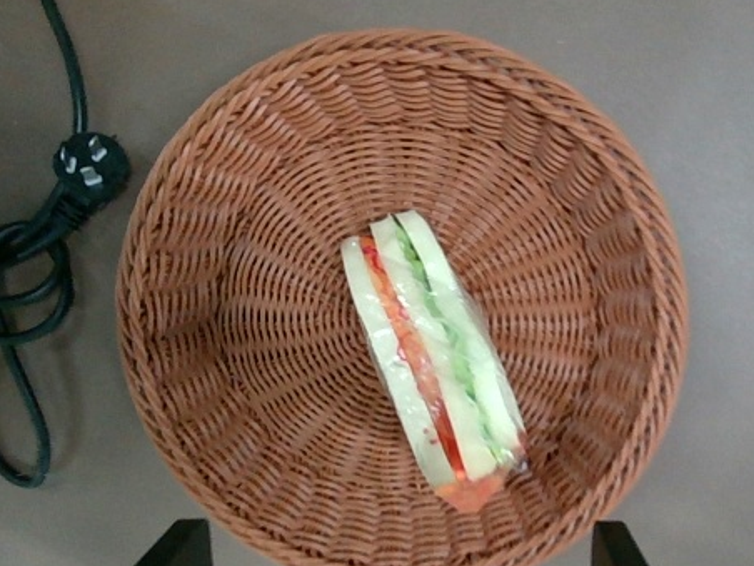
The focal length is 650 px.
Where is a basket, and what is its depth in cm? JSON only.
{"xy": [217, 349], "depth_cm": 37.9}
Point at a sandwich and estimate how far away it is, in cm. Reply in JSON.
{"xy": [431, 358], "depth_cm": 29.3}
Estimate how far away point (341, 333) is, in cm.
36.9
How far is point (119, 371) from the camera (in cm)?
39.8
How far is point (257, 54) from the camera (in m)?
0.359
